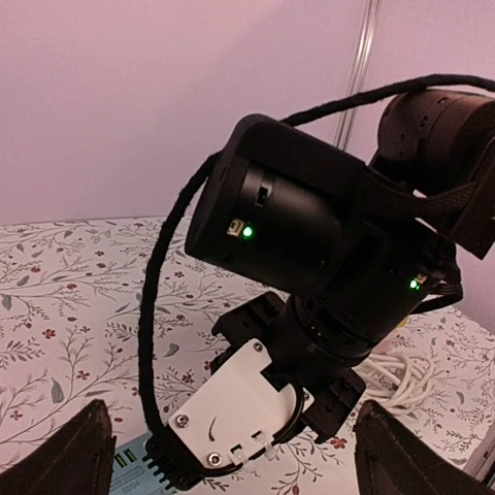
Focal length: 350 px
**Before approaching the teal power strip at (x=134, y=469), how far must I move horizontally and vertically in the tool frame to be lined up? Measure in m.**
0.068 to the left, then 0.140 down

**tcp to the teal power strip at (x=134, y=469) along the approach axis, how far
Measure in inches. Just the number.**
2.2

